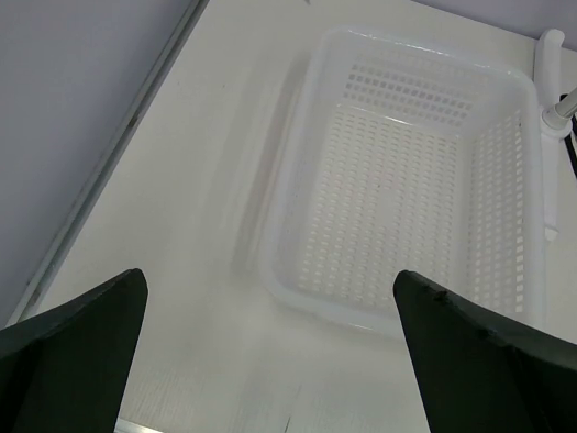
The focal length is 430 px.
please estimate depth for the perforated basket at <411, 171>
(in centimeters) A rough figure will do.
55 cm
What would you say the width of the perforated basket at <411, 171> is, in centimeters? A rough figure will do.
26 cm
